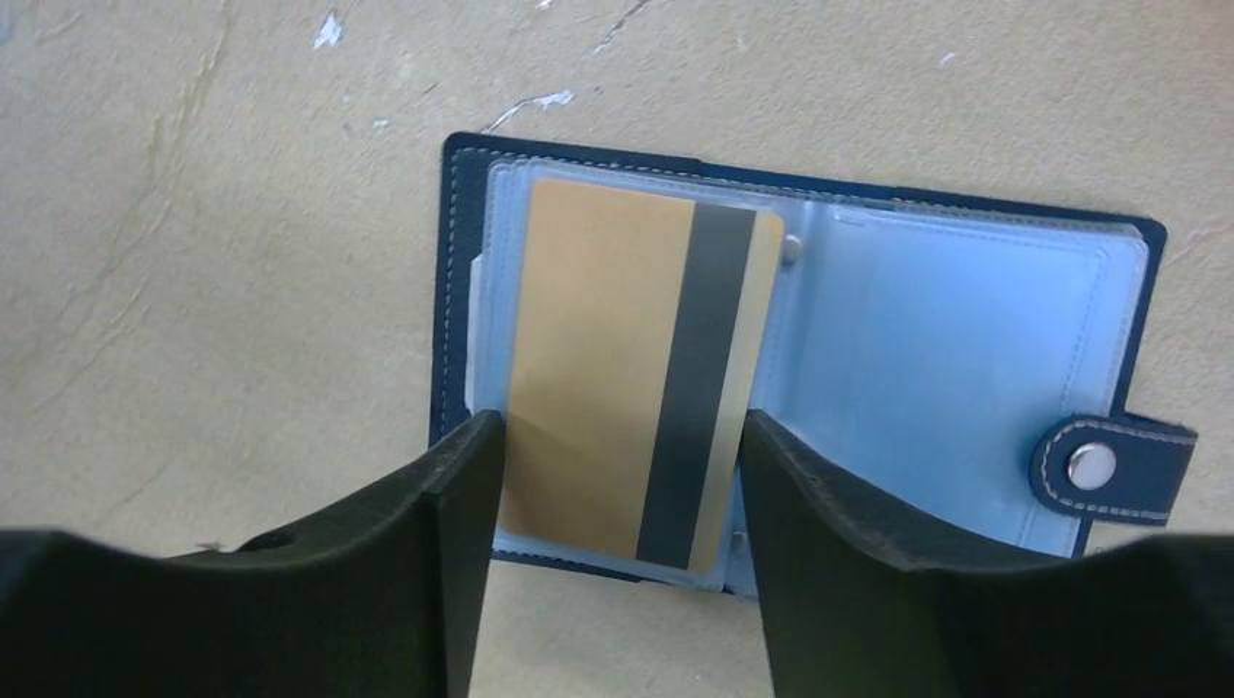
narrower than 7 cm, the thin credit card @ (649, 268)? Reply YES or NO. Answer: YES
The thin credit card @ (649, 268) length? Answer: 8.3 cm
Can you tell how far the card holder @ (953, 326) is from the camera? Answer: 14.0 cm
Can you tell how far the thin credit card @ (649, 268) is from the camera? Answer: 13.5 cm
